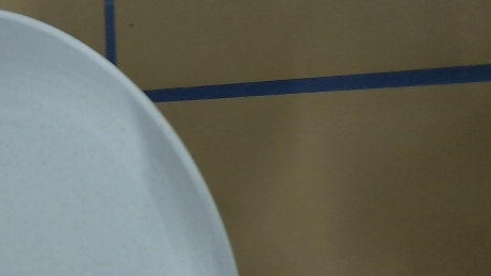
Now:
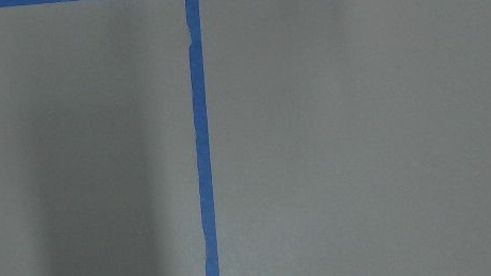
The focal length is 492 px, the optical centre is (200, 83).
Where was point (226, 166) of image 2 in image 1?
out of view
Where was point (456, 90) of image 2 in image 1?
out of view
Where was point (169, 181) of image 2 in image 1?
out of view
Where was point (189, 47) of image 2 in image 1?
out of view
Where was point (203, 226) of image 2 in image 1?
out of view
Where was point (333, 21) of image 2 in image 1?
out of view
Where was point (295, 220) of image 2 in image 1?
out of view
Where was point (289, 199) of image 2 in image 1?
out of view
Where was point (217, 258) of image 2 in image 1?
out of view
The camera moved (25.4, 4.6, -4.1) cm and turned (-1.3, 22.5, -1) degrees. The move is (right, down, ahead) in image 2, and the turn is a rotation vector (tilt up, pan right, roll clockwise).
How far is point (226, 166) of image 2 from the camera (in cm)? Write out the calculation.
Match in image 1: out of view, so can't triangulate
Depth ~ 35.9 cm
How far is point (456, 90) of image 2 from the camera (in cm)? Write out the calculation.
Match in image 1: out of view, so can't triangulate
Depth ~ 35.3 cm
